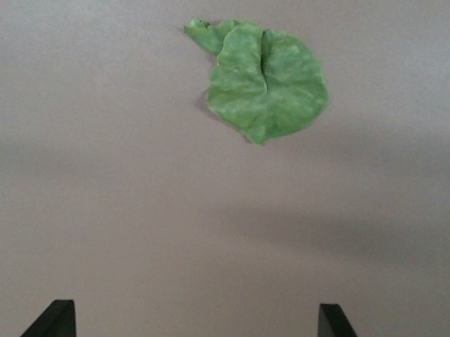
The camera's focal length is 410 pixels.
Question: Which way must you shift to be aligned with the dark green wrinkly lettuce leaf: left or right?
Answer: Right.

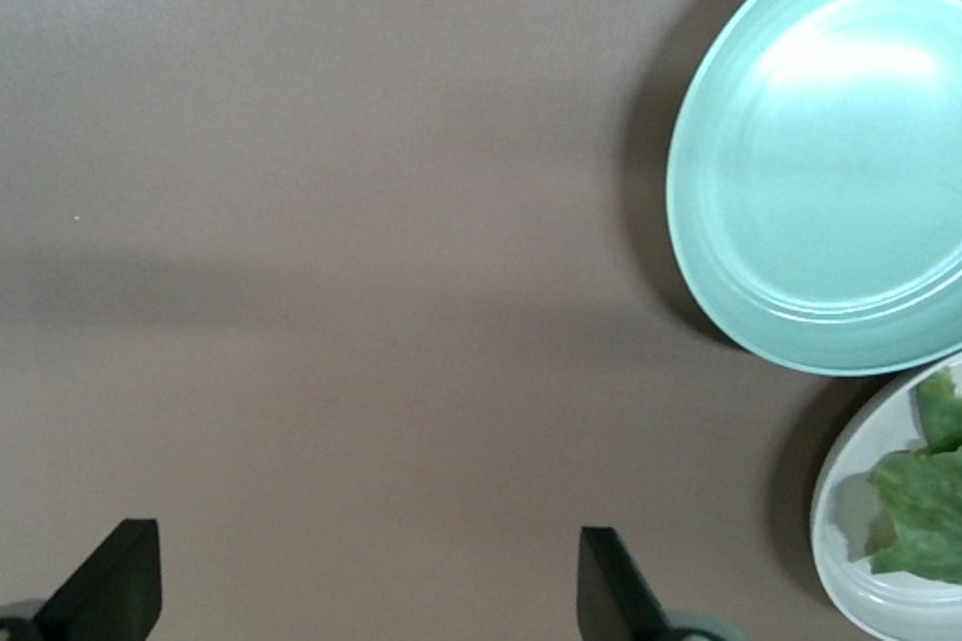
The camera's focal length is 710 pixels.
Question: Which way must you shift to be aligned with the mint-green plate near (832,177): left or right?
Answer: Right.

